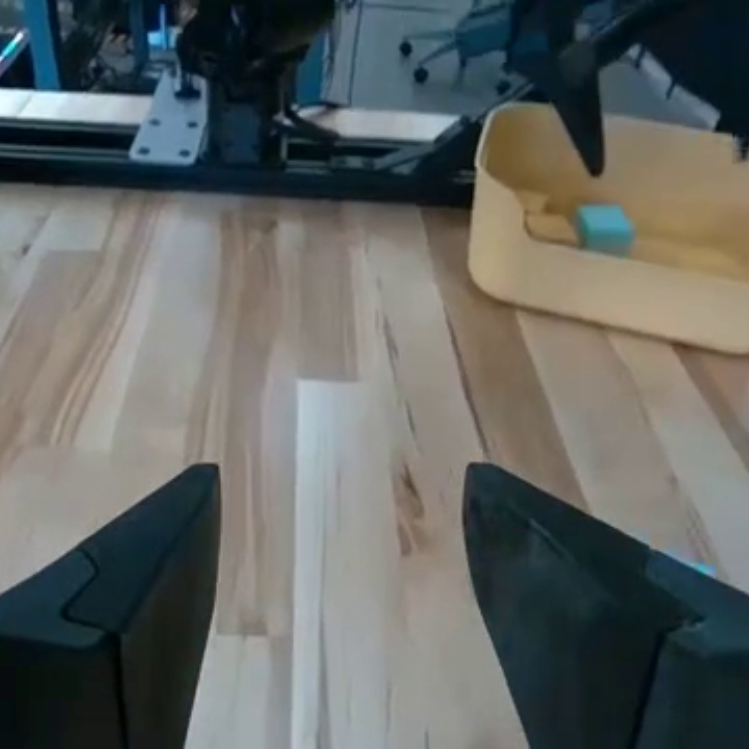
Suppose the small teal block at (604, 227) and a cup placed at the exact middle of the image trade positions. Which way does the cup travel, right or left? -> right
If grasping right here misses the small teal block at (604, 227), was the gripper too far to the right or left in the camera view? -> left
